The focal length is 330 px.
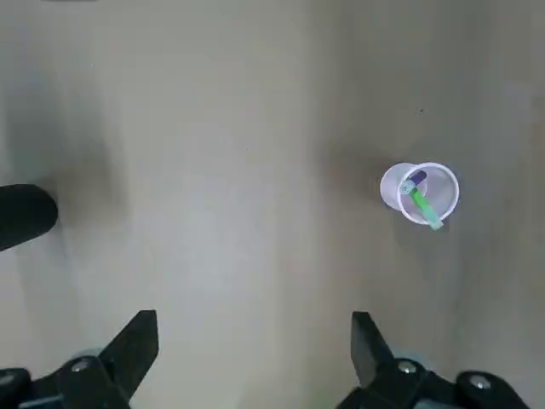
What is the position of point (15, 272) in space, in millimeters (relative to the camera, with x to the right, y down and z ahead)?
(-481, 117, 609)

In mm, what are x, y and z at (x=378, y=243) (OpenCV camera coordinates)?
(188, 61, 593)

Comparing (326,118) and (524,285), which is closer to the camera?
(326,118)

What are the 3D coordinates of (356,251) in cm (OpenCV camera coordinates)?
(14.9, 7.7, 59.7)

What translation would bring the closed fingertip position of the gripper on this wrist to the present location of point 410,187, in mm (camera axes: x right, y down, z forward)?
(215, -83, 342)

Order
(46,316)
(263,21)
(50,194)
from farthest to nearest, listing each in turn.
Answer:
(46,316), (50,194), (263,21)

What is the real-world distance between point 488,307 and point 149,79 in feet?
2.396

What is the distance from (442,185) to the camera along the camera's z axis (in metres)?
0.508

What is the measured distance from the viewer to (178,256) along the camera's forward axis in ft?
1.973

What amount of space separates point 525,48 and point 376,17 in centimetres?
24.7

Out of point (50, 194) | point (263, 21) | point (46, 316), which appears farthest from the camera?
point (46, 316)

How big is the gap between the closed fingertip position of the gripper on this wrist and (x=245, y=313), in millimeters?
488

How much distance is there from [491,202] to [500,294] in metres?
0.177

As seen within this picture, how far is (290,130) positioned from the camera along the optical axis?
1.835 feet

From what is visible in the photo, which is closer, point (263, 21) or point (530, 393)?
point (263, 21)

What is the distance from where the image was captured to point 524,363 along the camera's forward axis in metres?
0.631

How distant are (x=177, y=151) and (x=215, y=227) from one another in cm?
14.7

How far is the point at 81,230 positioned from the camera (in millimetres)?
594

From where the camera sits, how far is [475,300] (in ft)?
2.003

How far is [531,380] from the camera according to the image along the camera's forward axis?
2.090 ft

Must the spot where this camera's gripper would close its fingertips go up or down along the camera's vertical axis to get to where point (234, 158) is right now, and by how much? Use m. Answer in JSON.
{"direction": "up", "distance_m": 0.139}

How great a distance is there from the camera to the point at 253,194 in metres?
0.580

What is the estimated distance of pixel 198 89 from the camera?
0.548 metres

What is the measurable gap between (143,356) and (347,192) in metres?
0.492

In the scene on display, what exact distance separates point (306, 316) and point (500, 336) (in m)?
0.371

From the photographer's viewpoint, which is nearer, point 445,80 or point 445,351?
point 445,80

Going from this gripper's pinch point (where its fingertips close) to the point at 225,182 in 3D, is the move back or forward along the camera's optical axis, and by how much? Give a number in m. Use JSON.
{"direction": "forward", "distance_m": 0.420}
